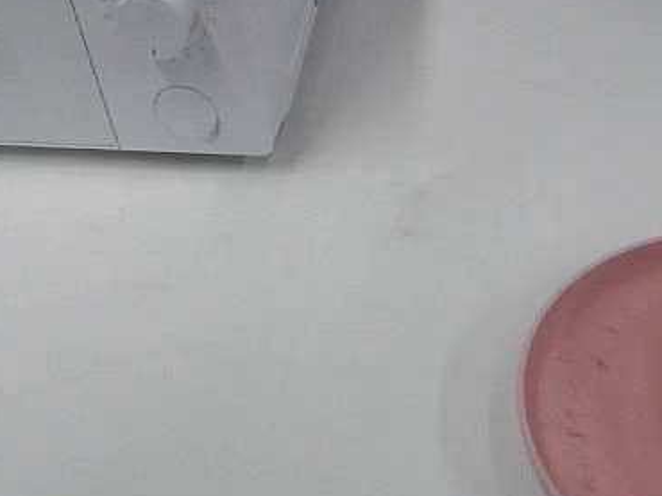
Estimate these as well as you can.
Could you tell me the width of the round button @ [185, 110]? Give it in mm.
33 mm
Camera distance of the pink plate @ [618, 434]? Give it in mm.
404 mm
